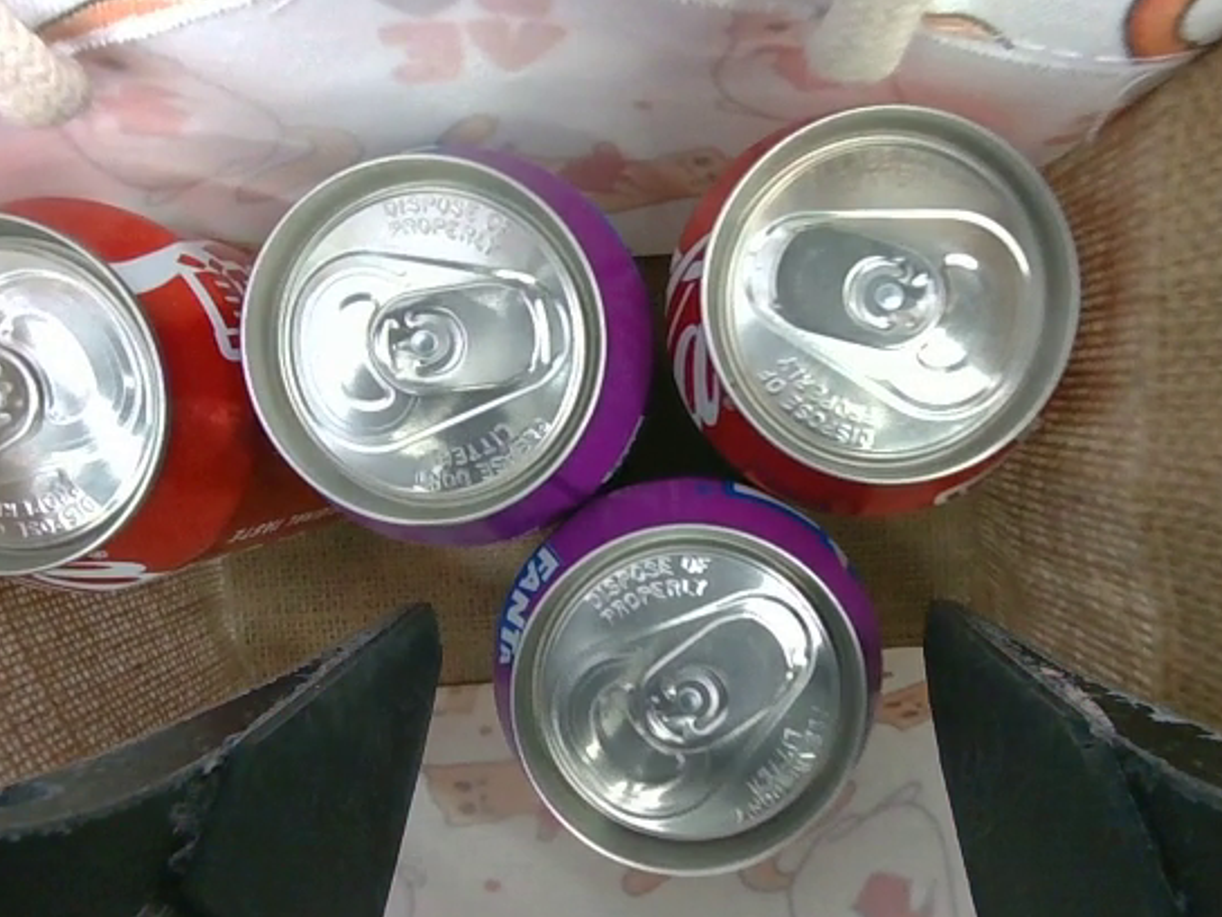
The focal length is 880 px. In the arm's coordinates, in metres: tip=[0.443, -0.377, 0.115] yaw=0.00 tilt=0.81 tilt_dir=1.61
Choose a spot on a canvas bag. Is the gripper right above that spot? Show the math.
Canvas bag: pixel (1193, 369)
Going straight down, the gripper lands at: (675, 614)
Gap right in the image ≈ 0.064 m
Gap up in the image ≈ 0.037 m
Image right, in the arm's axes = (cos(yaw), sin(yaw)) = (cos(0.00), sin(0.00)) = (1.000, 0.000)
Image up, in the arm's axes = (-sin(yaw), cos(yaw)) = (0.000, 1.000)
Move = gap right × image right + gap up × image up = 0.064 × (1.000, 0.000) + 0.037 × (0.000, 1.000) = (0.064, 0.037) m
Target = tip + move = (0.443, -0.377) + (0.064, 0.037) = (0.507, -0.340) m
Length of the move = √(0.064² + 0.037²) = 0.074 m
Lined up (within 0.02 m)? 0.074 ≥ 0.02, so no
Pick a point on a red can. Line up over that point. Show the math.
Red can: pixel (890, 302)
Going straight down, the gripper lands at: (675, 614)
Gap right in the image ≈ 0.031 m
Gap up in the image ≈ 0.048 m
Image right, in the arm's axes = (cos(yaw), sin(yaw)) = (cos(0.00), sin(0.00)) = (1.000, 0.000)
Image up, in the arm's axes = (-sin(yaw), cos(yaw)) = (0.000, 1.000)
Move = gap right × image right + gap up × image up = 0.031 × (1.000, 0.000) + 0.048 × (0.000, 1.000) = (0.031, 0.048) m
Target = tip + move = (0.443, -0.377) + (0.031, 0.048) = (0.474, -0.329) m
Length of the move = √(0.031² + 0.048²) = 0.057 m
Lined up to begin with (within 0.02 m)? 0.057 ≥ 0.02, so no
